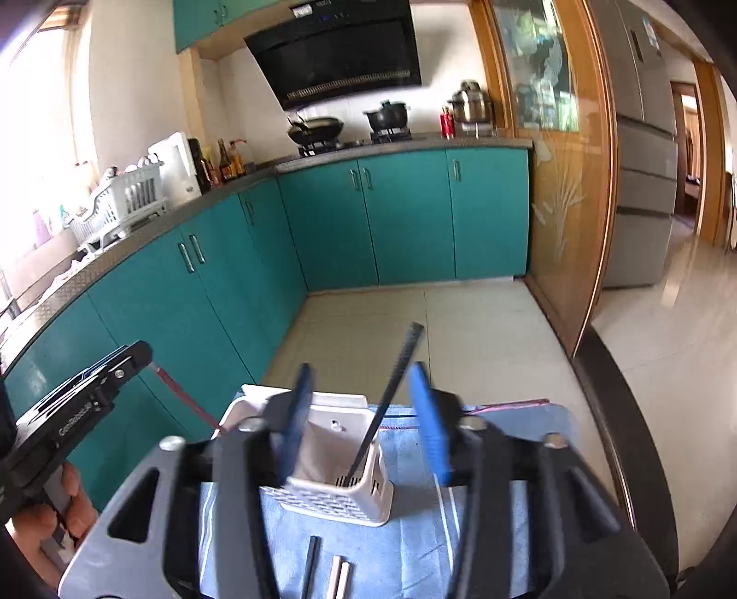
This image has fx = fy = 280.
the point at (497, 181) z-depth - 1.202 m
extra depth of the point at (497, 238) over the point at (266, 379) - 0.218 m
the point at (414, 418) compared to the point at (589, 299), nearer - The point at (414, 418)
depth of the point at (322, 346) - 1.297 m
